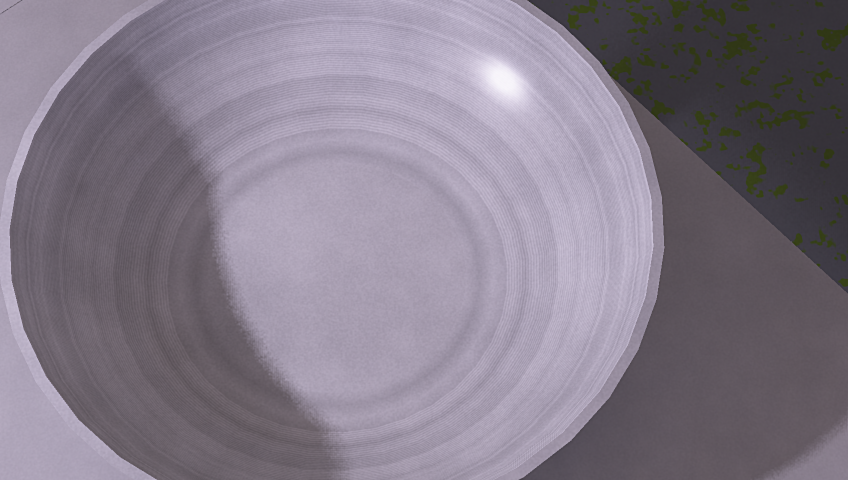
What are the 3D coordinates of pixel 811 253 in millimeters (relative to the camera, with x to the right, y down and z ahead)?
(253, 9, 1082)

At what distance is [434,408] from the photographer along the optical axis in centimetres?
46.9

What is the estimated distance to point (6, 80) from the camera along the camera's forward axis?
0.53 m

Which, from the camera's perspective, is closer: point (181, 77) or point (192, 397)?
point (192, 397)

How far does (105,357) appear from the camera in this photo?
0.46m

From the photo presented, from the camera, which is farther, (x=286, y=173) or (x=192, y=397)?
(x=286, y=173)

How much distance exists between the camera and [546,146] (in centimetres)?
49.5

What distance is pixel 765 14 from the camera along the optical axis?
117.1 cm

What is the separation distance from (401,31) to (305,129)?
0.04 m

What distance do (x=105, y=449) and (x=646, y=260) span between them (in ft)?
0.50

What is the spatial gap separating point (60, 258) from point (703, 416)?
18.9 cm

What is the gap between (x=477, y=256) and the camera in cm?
49.3

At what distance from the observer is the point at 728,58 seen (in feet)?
3.78

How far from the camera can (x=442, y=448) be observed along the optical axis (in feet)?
1.49

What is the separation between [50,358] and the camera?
17.43 inches

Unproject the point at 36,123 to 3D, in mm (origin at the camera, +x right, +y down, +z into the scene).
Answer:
(-110, -33, 470)

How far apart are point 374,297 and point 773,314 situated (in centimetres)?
11.8

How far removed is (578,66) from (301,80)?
0.09 meters

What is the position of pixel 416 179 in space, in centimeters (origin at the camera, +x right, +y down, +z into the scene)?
(-0.2, -1.8, 50.6)

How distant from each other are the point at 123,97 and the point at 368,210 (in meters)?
0.08
